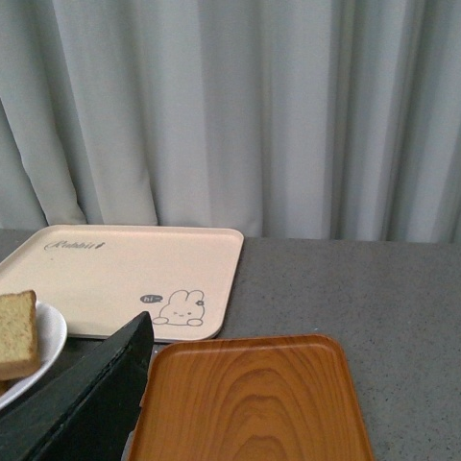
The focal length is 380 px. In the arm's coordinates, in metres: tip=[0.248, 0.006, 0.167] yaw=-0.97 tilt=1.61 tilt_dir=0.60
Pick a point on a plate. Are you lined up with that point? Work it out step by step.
Plate: at (50, 321)
Where the gripper would land if lowered vertically: below the image
Offset right in the image ≈ -0.269 m
Offset up in the image ≈ 0.259 m
Image right, in the arm's axes = (cos(yaw), sin(yaw)) = (cos(-0.97), sin(-0.97)) = (0.565, -0.825)
Image up, in the arm's axes = (-sin(yaw), cos(yaw)) = (0.825, 0.565)
Move = offset right · image right + offset up · image up = -0.269 · (0.565, -0.825) + 0.259 · (0.825, 0.565) = (0.062, 0.368) m
Target = tip + move = (0.248, 0.006) + (0.062, 0.368) = (0.310, 0.374) m
Length of the move = √(0.062² + 0.368²) = 0.373 m
Lined up (within 0.02 m)? 0.373 ≥ 0.02, so no
